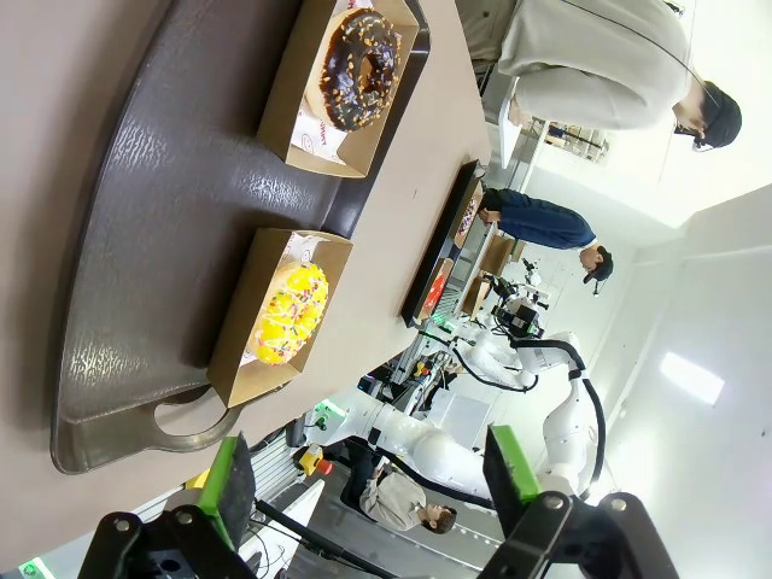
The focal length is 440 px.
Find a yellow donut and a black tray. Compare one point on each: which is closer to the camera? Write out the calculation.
Yellow donut: at (298, 290), depth ≈ 35.5 cm
Black tray: at (186, 187), depth ≈ 23.5 cm
Depths: 23.5 < 35.5
Closer: black tray
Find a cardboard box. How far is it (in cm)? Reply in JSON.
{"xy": [278, 123], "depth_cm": 24.7}
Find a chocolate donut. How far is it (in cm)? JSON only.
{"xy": [357, 77], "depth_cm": 28.0}
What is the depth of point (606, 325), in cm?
471.0
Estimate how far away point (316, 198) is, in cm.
38.7
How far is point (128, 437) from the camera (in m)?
0.246
